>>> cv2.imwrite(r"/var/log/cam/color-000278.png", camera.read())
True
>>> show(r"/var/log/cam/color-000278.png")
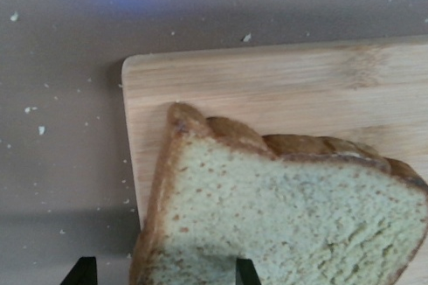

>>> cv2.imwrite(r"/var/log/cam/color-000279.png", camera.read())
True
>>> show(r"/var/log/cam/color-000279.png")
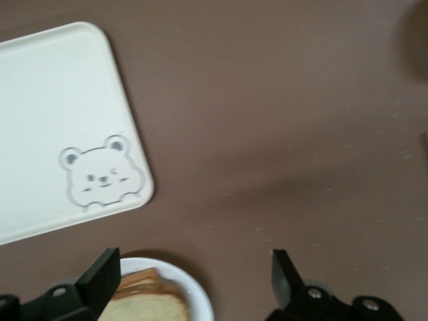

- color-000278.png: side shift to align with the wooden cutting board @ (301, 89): Right by 57 millimetres
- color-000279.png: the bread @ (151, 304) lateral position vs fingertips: Left by 78 millimetres
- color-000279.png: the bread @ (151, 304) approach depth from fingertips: 178 millimetres
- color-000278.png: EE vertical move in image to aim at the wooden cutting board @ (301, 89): Up
